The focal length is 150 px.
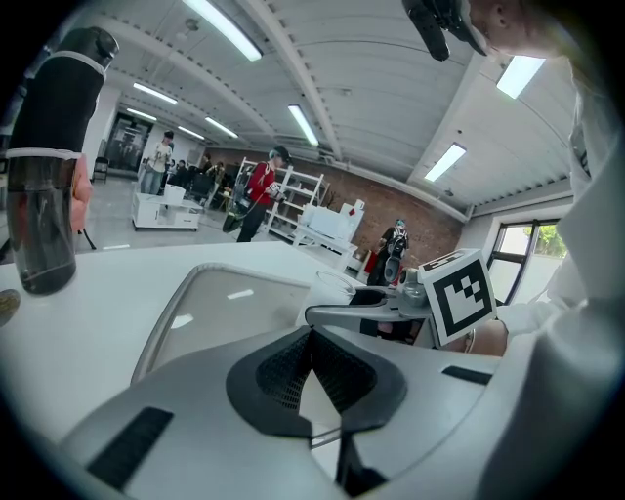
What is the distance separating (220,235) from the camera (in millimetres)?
2442

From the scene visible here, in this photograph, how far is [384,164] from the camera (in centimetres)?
311.9

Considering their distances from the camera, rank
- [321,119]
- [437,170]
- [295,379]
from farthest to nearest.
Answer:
1. [321,119]
2. [437,170]
3. [295,379]

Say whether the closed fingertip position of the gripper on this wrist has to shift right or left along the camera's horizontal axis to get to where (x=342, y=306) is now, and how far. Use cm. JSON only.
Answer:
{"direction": "right", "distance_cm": 2.4}

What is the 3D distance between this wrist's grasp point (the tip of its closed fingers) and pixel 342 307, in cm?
4.7

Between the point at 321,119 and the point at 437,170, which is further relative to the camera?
the point at 321,119

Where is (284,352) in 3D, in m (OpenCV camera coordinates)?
(-0.016, 0.057, 0.074)

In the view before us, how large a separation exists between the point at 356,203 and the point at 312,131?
1.851 meters

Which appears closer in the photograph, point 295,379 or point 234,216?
point 295,379

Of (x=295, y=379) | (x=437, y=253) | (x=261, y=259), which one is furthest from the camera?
(x=437, y=253)

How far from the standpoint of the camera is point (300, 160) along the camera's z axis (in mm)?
4141

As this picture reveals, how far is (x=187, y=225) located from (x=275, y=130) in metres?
3.558

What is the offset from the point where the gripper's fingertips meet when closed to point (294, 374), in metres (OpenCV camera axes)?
(-0.019, 0.022, -0.035)

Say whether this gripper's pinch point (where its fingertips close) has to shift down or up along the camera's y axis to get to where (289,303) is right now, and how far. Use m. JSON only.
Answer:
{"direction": "down", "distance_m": 0.033}

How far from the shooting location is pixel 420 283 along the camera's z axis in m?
0.143

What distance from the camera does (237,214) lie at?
154.8cm

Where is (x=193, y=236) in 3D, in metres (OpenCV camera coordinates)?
(-1.826, -0.235, 1.919)

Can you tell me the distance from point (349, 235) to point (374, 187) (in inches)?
109.43

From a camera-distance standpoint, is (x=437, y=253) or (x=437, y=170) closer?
(x=437, y=170)

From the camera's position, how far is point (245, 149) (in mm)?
4481

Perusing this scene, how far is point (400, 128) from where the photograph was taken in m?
1.787

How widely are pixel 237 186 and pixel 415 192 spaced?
3665 mm

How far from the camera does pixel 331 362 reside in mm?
78

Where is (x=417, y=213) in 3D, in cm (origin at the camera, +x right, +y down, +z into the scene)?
(267.0, -98.4, 323.1)

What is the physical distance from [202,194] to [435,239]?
6.244 m

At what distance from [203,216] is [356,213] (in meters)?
3.635

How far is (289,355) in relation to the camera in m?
0.075
